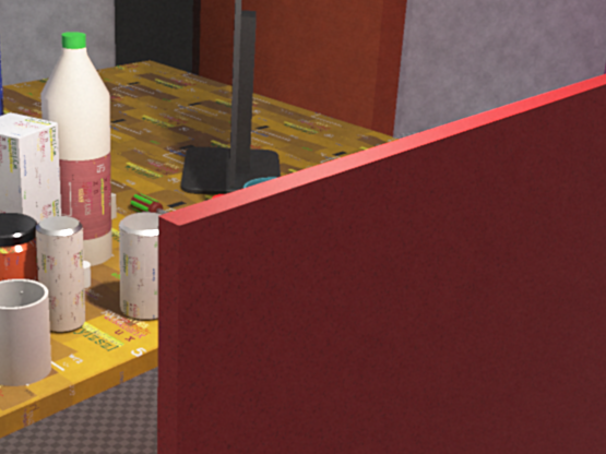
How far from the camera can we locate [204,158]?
176.6 cm

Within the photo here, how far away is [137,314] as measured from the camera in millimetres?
1220

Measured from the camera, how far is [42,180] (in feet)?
4.14

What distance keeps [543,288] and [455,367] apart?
6.44 inches

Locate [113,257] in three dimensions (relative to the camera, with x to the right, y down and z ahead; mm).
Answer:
(-268, 42, 1391)

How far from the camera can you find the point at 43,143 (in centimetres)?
124.6

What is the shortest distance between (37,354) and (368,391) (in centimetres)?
41.4

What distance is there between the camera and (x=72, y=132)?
4.195 ft

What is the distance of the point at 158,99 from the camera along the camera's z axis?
83.77 inches

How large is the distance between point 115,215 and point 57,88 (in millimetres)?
297

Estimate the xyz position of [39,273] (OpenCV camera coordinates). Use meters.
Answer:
(-0.310, 0.055, 1.162)

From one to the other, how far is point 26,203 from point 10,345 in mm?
247

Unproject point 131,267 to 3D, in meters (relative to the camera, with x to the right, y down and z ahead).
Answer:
(-0.208, 0.050, 1.198)

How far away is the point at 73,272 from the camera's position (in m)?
1.16

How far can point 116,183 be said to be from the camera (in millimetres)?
1653

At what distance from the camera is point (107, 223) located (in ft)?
4.46
